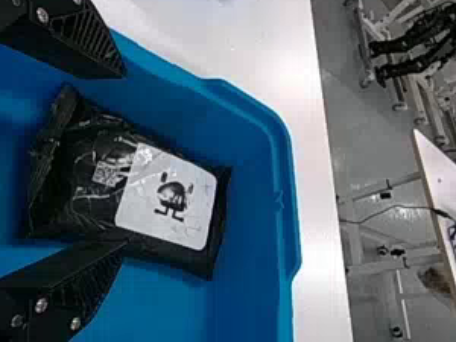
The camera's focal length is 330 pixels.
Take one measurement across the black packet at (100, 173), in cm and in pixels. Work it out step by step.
Actual size ≈ 13.6 cm
Edges: (33, 158), (225, 202)
Size in the image = √((225 - 33)² + (202 - 158)²) = 197 px
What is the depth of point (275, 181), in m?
0.25
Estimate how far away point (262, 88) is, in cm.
40.3
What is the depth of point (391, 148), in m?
2.87
